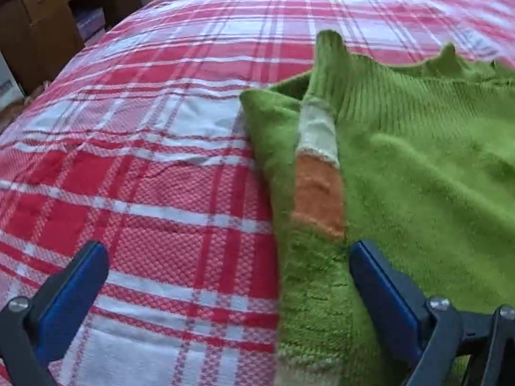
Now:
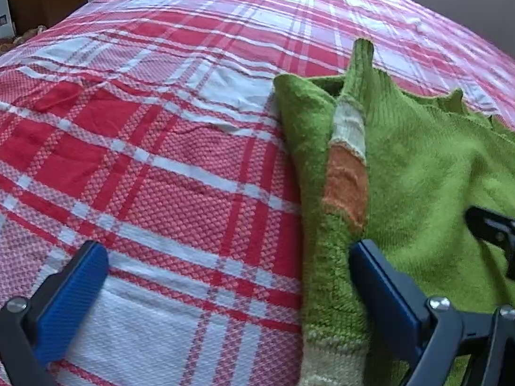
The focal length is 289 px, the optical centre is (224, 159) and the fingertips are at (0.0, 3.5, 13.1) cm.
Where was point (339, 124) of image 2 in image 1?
[304, 130]
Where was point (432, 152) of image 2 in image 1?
[423, 129]
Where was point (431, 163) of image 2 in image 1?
[423, 141]
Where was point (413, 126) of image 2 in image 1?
[400, 107]
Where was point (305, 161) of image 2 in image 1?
[273, 178]
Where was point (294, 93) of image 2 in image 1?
[259, 108]
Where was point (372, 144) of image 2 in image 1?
[346, 143]
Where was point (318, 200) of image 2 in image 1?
[289, 217]
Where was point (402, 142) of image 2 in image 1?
[385, 129]
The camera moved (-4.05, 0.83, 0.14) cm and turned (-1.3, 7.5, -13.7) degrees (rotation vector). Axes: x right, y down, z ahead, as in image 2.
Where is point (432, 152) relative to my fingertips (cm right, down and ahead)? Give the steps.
Same point in image 1: (423, 129)
Lens distortion: too large to triangulate
Estimated depth ≈ 16.7 cm
Right of the camera ≈ 14.8 cm
Down from the camera ≈ -0.5 cm
From the fingertips = (right, down, depth) − fingertips = (14.8, -0.5, 16.7) − (0.0, 3.5, 13.1) = (14.8, -4.0, 3.6) cm
If I closed now, would that point be between the fingertips? no
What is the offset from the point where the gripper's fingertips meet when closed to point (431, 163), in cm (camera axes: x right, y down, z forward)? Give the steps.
Same point in image 1: (423, 141)
Lens distortion: too large to triangulate
Estimated depth ≈ 15.7 cm
Right of the camera ≈ 13.8 cm
Down from the camera ≈ 0.3 cm
From the fingertips = (right, down, depth) − fingertips = (13.8, 0.3, 15.7) − (0.0, 3.5, 13.1) = (13.8, -3.2, 2.6) cm
If I closed now, would that point be between the fingertips? no
